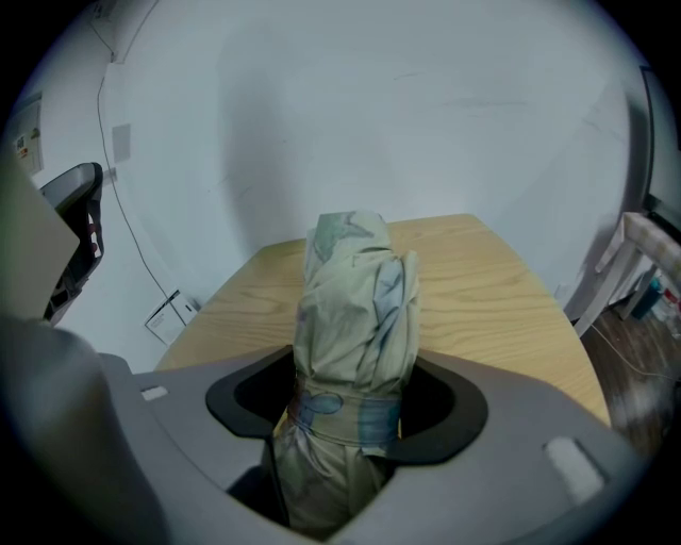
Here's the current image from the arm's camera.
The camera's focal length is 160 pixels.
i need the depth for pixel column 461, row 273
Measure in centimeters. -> About 18.0 cm
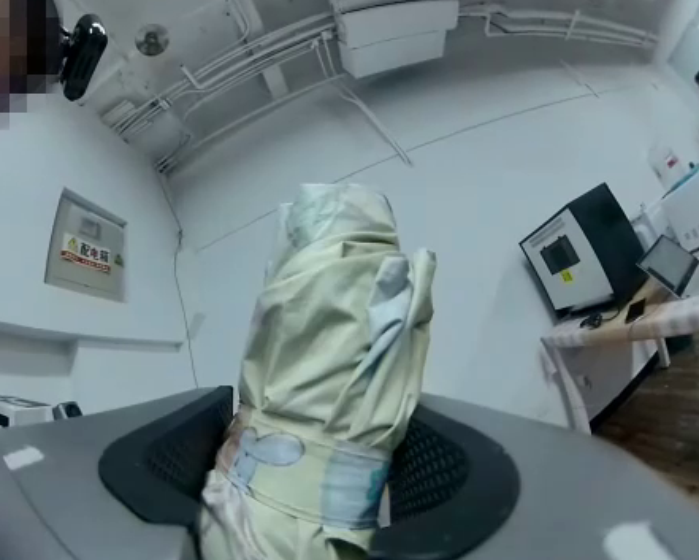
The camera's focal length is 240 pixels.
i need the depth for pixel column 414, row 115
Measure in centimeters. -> About 169.6 cm
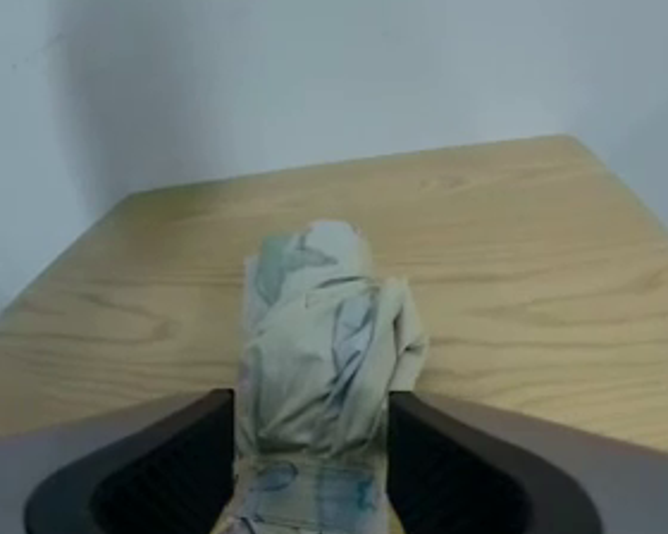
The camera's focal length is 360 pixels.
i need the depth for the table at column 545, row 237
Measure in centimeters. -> About 23.4 cm
